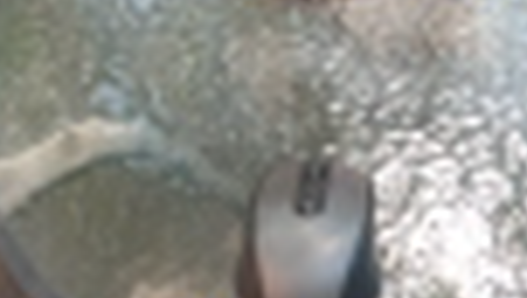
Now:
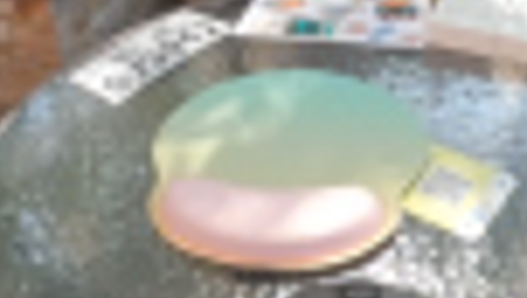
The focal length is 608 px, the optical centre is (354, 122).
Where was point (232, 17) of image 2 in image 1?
out of view
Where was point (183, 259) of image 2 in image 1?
out of view
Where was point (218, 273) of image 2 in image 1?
out of view
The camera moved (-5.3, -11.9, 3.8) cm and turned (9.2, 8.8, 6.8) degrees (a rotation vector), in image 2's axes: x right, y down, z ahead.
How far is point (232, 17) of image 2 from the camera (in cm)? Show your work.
In image 1: out of view, so can't triangulate
Depth ≈ 69.5 cm
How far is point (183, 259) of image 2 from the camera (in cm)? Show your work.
In image 1: out of view, so can't triangulate
Depth ≈ 40.2 cm
